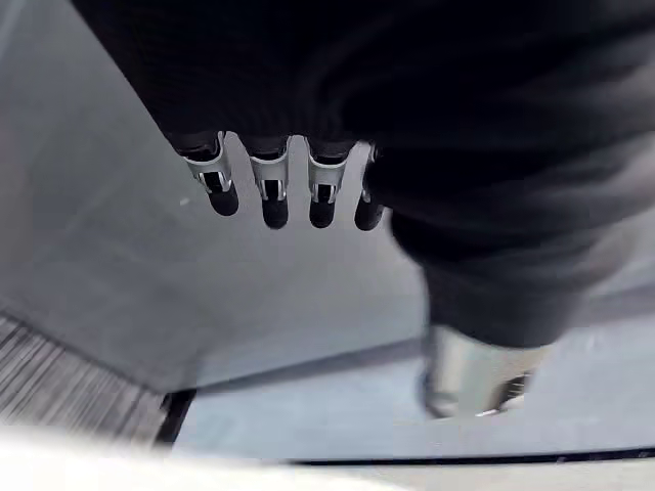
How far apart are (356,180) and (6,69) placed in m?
0.26

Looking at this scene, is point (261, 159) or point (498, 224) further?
point (261, 159)

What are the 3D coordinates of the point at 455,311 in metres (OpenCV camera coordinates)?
(0.038, 0.018, 0.098)

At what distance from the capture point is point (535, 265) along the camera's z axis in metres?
0.07

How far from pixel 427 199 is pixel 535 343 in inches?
2.48

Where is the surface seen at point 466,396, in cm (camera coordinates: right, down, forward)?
(5.3, 5.7, 12.7)

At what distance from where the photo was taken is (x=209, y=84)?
0.238 ft

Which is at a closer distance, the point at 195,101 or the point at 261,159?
the point at 195,101

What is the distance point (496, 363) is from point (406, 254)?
0.06 metres

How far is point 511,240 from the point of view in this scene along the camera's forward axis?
0.07 meters

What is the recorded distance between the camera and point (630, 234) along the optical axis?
6.4cm

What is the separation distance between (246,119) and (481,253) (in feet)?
0.22

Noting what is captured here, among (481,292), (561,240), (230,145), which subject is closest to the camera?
(561,240)

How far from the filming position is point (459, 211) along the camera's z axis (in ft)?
0.22

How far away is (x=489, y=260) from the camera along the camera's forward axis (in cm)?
7.3

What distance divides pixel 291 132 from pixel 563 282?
0.244ft

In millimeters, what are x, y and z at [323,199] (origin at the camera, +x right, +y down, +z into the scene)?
(-6, -31, 174)

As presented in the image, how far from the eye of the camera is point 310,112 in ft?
0.24

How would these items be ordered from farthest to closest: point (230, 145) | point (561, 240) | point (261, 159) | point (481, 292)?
point (230, 145) → point (261, 159) → point (481, 292) → point (561, 240)

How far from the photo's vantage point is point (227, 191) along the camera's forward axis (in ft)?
0.53

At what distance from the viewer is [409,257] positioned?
9.2cm

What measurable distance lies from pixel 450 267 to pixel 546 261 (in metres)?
0.02
